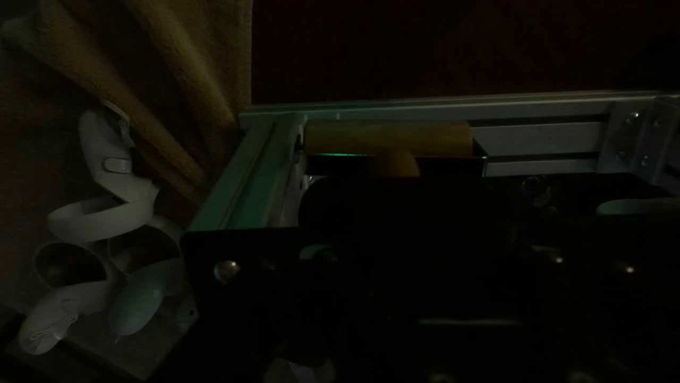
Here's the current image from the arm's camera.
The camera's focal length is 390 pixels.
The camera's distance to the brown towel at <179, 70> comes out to 361 millimeters.
